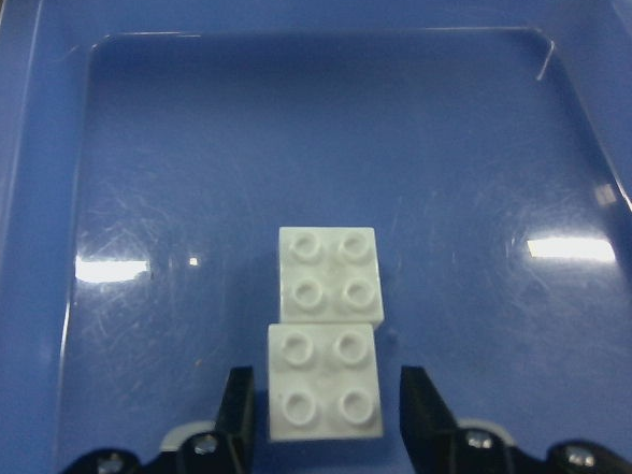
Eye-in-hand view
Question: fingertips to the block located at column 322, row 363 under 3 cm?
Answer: Yes.

